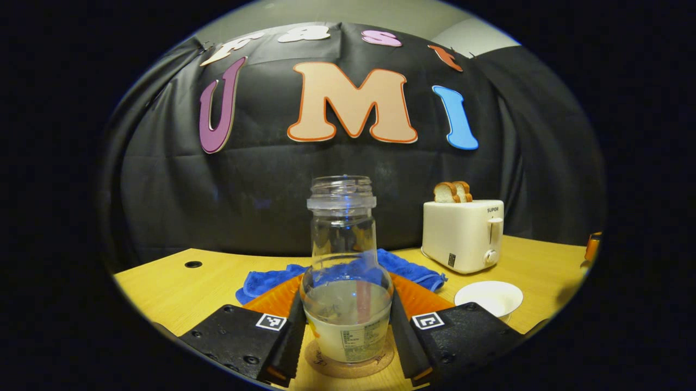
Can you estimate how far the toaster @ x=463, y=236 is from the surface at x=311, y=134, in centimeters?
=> Around 41.8 centimeters, point to point.
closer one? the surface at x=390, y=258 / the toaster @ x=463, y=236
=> the toaster @ x=463, y=236
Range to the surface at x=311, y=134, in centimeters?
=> The depth is 39.4 centimeters.
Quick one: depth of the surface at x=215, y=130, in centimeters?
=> 32.8 centimeters.
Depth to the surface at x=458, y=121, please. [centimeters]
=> Maybe 45.7 centimeters.
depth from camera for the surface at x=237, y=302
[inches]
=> About 7.7 inches from the camera.
